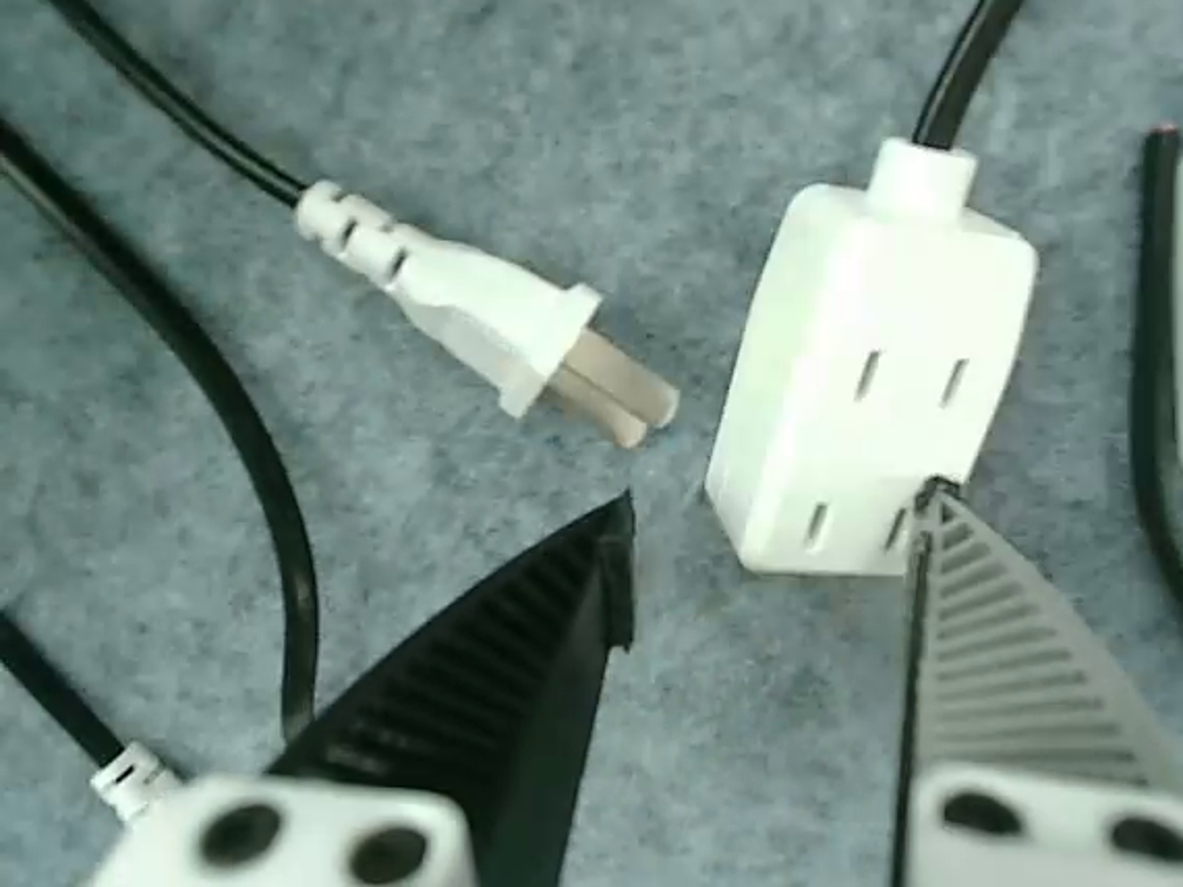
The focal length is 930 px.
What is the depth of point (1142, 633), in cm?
15.0
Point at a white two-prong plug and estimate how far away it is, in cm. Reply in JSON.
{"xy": [518, 328], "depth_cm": 11.5}
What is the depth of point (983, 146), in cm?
12.1
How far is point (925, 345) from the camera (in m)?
0.11
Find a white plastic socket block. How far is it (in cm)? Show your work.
Location: (885, 318)
Endpoints: (803, 573), (943, 152)
Apparent span = sqrt((943 - 803)**2 + (573 - 152)**2) = 444 px
True span ~ 5.6 cm
Distance from the camera = focal length * true span / apparent span = 930 * 5.6 / 444 = 11.7 cm
